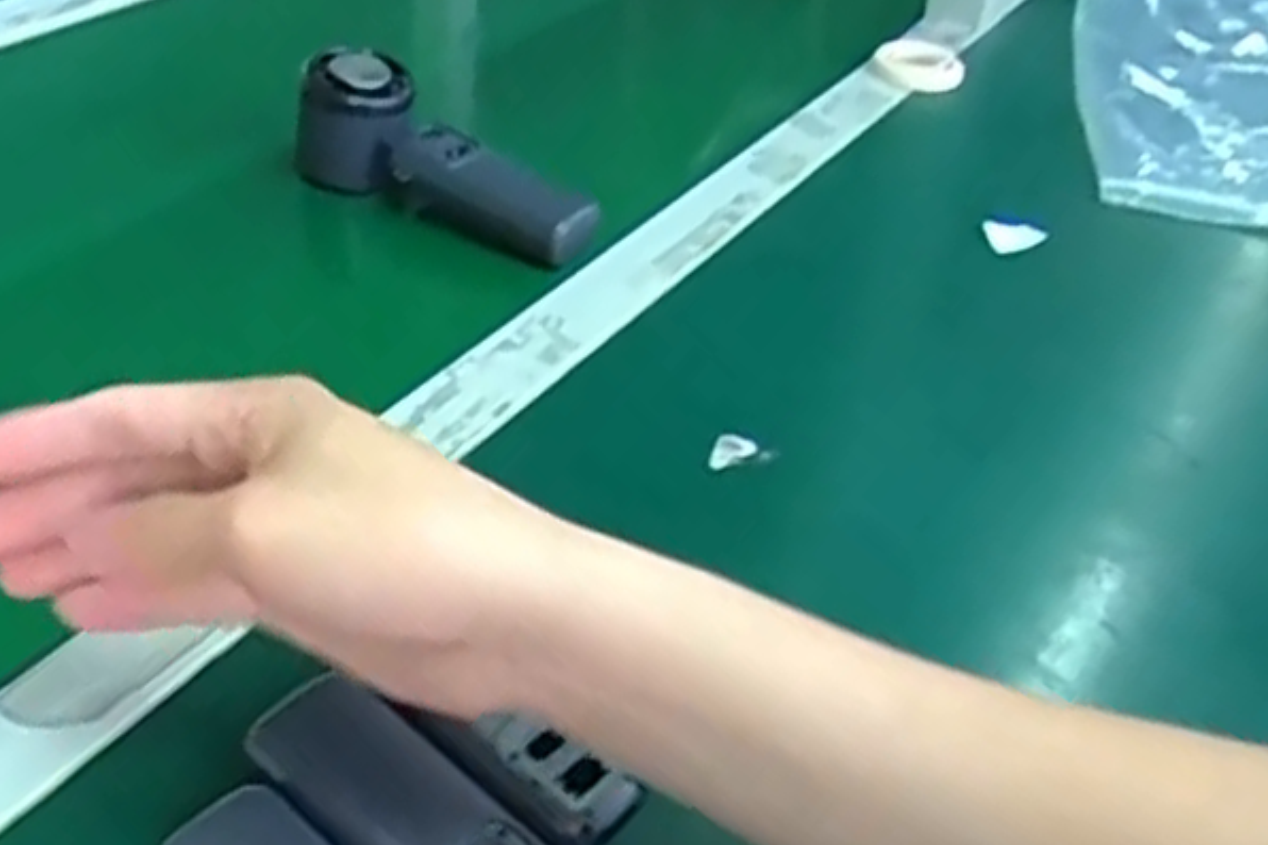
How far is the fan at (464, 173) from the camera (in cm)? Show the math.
Endpoints: (297, 103), (600, 211)
True size ≈ 15.6 cm
Apparent size = √((600 − 297)² + (211 − 103)²) = 322 px
Focal length ≈ 1400 px
Depth = focal length × true size / apparent size = 1400 × 15.6 / 322 = 67.8 cm
